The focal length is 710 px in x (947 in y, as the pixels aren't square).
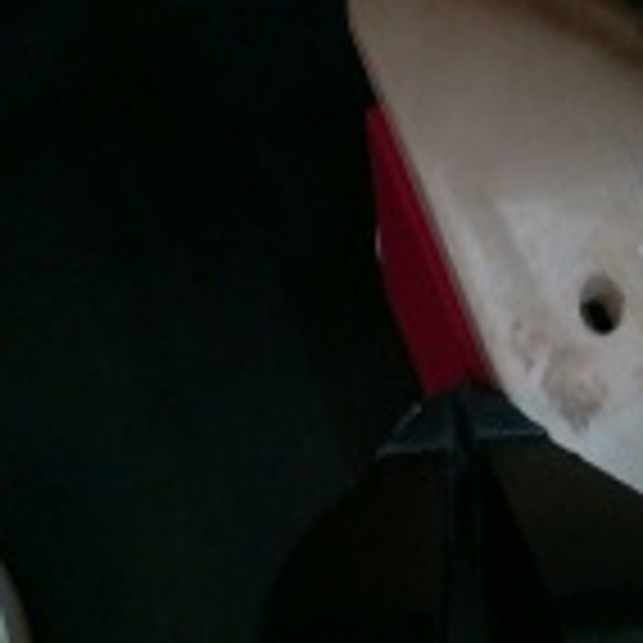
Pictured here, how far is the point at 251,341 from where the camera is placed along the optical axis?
0.25m

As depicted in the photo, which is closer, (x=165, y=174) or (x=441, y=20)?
(x=441, y=20)

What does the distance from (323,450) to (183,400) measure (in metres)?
0.05

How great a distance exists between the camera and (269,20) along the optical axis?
0.923ft

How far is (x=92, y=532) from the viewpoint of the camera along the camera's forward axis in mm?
240

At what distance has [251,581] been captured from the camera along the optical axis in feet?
0.75

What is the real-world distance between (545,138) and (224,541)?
14.7 centimetres

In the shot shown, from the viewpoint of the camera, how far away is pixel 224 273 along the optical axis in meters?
0.26

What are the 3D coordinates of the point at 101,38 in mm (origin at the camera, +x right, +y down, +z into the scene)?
(-83, -82, 288)

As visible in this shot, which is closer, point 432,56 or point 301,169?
point 432,56

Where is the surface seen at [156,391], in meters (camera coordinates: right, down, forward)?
(-0.055, 0.018, 0.249)

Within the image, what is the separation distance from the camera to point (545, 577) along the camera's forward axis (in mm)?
77

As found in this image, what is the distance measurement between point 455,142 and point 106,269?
0.16m

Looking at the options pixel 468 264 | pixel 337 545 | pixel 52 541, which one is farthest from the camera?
pixel 52 541

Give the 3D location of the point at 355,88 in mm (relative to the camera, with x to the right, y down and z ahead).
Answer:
(13, -66, 269)

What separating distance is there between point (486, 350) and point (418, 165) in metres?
0.03

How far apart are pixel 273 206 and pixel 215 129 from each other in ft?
0.11

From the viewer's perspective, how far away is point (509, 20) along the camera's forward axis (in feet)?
0.47

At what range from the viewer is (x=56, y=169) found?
0.28m

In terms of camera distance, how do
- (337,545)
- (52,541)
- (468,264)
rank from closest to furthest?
1. (337,545)
2. (468,264)
3. (52,541)

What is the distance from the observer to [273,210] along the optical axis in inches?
10.26

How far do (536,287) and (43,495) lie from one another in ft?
0.59
